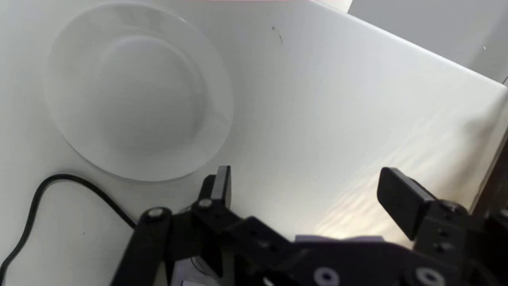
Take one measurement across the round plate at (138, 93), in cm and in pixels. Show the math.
Actual size ≈ 19.2 cm
Edge pixels: (47, 62), (231, 123)
Size in pixels = √((231 − 47)² + (123 − 62)²) = 194 px
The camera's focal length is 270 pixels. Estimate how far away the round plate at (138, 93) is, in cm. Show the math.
Distance from the camera = focal length × actual size ÷ size in pixels = 270 × 19.2 ÷ 194 = 26.7 cm
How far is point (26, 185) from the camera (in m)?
0.337
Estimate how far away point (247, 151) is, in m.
0.332
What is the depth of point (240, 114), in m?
0.312
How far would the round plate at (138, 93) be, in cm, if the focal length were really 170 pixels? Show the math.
Distance from the camera = focal length × actual size ÷ size in pixels = 170 × 19.2 ÷ 194 = 16.8 cm
